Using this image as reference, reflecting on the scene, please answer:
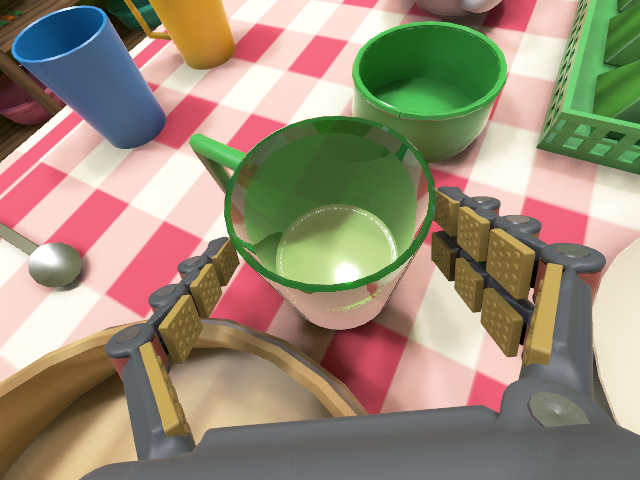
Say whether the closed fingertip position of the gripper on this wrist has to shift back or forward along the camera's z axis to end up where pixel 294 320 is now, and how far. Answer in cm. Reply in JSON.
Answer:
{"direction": "forward", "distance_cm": 5.3}

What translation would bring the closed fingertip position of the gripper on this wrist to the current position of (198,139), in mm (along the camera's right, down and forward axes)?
(-76, -59, 2)

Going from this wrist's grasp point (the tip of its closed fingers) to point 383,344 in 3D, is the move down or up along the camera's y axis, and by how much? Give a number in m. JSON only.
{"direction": "down", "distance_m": 0.070}

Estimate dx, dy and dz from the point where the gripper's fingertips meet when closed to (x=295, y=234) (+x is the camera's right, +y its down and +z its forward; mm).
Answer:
(-24, -6, 44)

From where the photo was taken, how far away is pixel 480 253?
12.2 centimetres

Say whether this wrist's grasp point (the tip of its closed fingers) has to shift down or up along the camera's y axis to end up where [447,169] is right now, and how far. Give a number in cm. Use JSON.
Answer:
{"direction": "up", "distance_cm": 6.5}

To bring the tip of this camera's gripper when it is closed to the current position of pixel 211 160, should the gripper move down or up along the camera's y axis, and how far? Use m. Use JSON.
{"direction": "up", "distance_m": 0.050}

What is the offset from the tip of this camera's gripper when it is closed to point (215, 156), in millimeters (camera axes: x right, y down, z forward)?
(-65, -48, -3)

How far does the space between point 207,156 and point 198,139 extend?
1.2 centimetres

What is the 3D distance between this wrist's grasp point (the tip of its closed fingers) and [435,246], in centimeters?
5.8

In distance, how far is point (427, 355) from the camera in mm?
202

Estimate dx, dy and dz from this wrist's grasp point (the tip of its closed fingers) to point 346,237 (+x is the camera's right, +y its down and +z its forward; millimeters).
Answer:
(11, -4, 38)

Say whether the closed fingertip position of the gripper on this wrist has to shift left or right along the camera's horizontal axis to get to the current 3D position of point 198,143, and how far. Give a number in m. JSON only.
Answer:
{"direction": "left", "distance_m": 0.076}

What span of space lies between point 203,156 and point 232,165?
28mm

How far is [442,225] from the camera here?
0.510 ft

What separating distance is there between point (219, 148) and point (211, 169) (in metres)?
0.03

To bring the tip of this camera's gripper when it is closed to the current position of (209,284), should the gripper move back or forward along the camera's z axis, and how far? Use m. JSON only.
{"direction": "back", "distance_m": 0.029}

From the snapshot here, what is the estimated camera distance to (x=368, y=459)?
0.04 meters

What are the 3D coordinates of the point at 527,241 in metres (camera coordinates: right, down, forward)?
(0.069, 0.001, 0.100)

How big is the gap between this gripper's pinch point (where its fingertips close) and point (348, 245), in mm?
38
